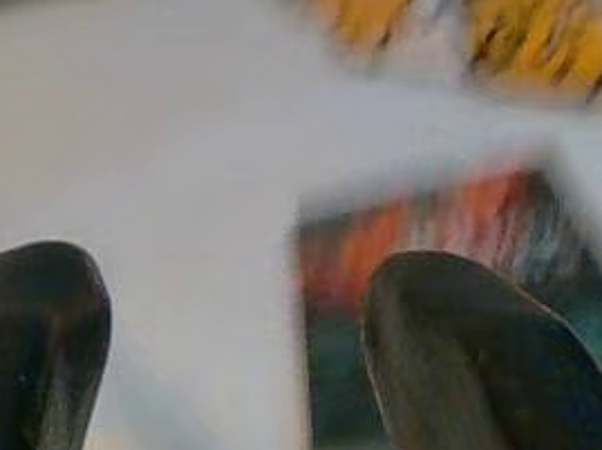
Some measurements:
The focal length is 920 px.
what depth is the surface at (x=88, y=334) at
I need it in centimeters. About 8.5 cm from the camera.
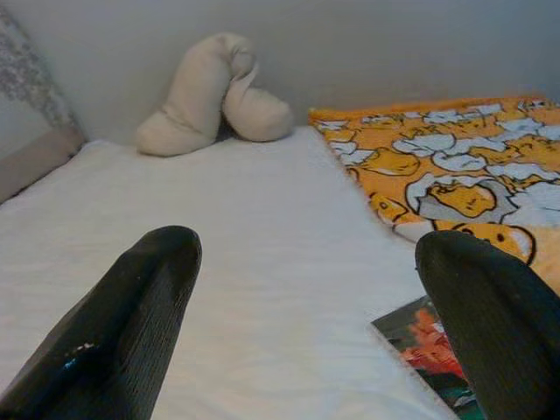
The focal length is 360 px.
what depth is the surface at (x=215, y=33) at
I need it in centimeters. About 104.6 cm from the camera.
